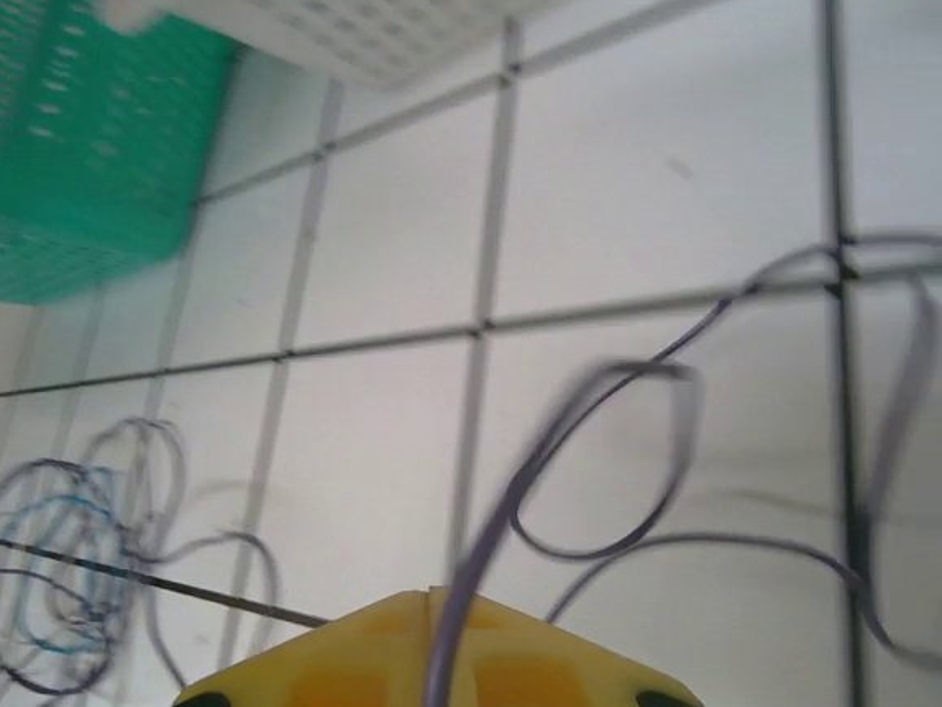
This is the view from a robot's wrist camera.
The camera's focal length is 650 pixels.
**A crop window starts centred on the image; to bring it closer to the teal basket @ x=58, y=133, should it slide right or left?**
left

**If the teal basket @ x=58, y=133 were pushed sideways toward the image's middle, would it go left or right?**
right

